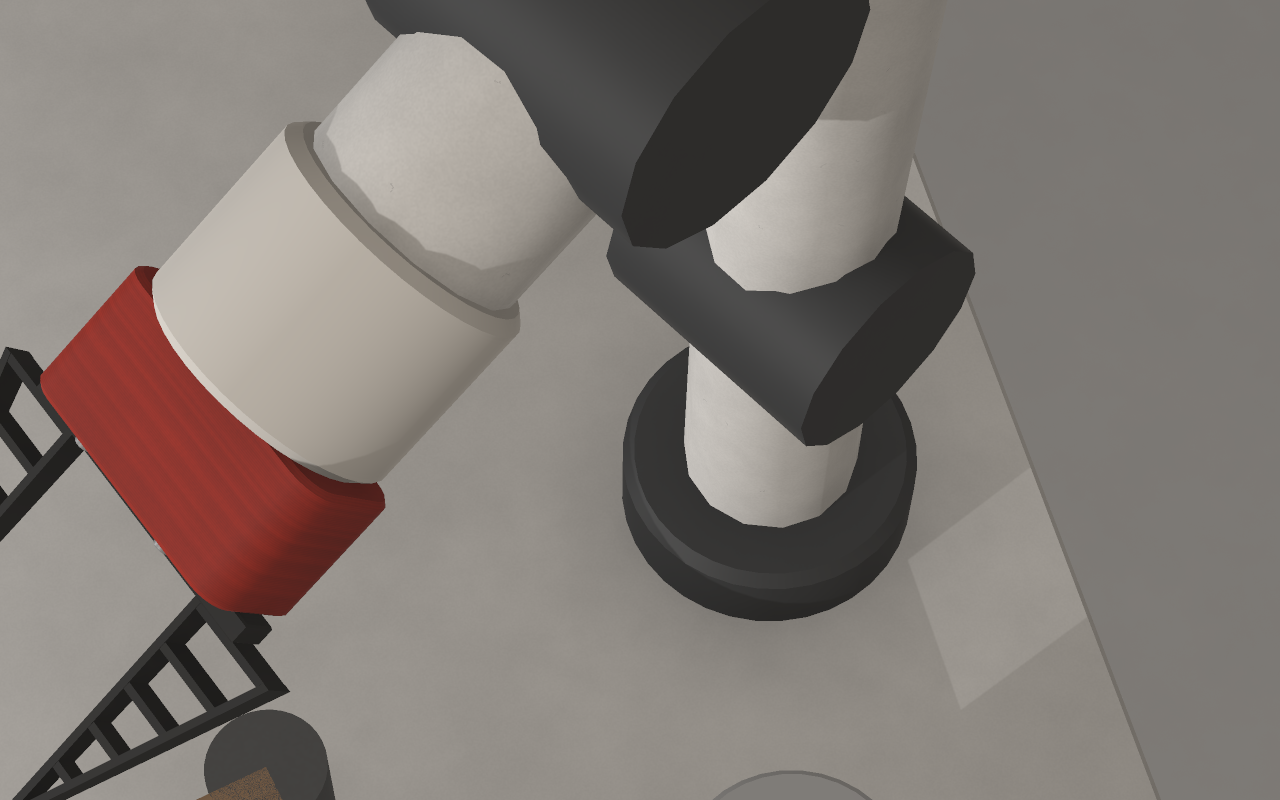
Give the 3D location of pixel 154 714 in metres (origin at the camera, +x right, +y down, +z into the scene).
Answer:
(-0.114, 0.074, 0.756)

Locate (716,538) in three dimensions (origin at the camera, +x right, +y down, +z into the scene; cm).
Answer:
(2.6, 4.8, 110.7)

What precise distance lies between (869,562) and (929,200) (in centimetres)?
16.8

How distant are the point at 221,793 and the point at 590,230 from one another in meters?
0.787

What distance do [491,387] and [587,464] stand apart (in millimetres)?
47

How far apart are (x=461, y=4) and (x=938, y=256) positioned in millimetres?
302

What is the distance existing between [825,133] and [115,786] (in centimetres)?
37.0

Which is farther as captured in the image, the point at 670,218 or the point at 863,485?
the point at 863,485

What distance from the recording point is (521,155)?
71.0 cm

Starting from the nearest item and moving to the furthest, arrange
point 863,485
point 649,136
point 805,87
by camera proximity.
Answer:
point 649,136 → point 805,87 → point 863,485

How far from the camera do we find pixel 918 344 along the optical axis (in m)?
1.017

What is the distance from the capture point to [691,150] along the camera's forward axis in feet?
2.315

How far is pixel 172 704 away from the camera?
1113mm

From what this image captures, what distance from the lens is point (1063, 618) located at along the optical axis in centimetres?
113.3

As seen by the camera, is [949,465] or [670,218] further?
[949,465]

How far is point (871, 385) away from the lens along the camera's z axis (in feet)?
3.309

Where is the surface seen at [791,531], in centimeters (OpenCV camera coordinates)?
(5.2, 4.5, 110.9)

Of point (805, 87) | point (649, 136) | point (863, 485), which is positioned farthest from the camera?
point (863, 485)

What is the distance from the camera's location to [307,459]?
2.390ft

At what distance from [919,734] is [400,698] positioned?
0.591 feet

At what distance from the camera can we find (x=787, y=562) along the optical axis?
110.4 centimetres

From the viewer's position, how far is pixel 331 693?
1116 millimetres
